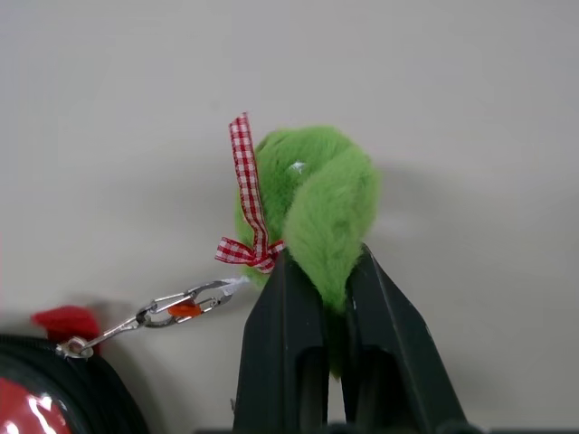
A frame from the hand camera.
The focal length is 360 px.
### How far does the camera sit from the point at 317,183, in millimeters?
79 mm

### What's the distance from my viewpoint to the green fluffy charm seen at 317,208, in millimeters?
74 mm

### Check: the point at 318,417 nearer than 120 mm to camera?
yes

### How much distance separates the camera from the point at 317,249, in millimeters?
70 mm

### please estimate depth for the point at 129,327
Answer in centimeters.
15.5 cm

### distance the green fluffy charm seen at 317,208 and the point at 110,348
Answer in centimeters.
13.2 cm

